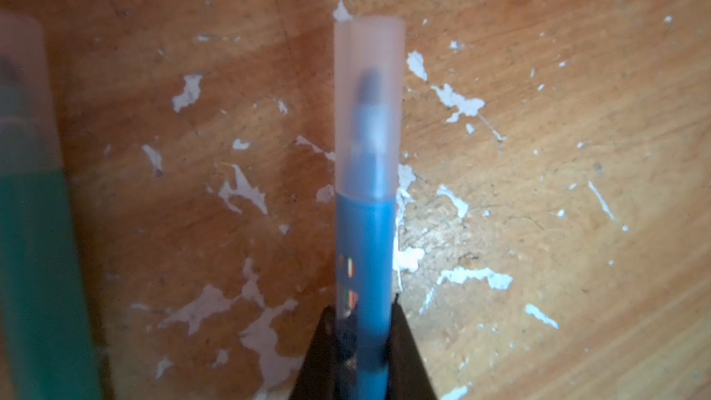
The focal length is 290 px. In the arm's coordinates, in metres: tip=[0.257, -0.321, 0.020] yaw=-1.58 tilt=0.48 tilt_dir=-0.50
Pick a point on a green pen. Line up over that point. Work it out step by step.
Green pen: pixel (35, 288)
Where the gripper would land: (354, 321)
Error right in the image ~ -0.083 m
Error up in the image ~ 0.022 m
Image right, in the arm's axes = (cos(yaw), sin(yaw)) = (cos(-1.58), sin(-1.58)) = (-0.009, -1.000)
Image up, in the arm's axes = (-sin(yaw), cos(yaw)) = (1.000, -0.009)
Move = error right * image right + error up * image up = -0.083 * (-0.009, -1.000) + 0.022 * (1.000, -0.009) = (0.023, 0.083) m
Target = tip + move = (0.257, -0.321) + (0.023, 0.083) = (0.280, -0.238) m
Length of the move = sqrt(0.023**2 + 0.083**2) = 0.086 m
Lined up already (within 0.02 m)? 0.086 >= 0.02, so no
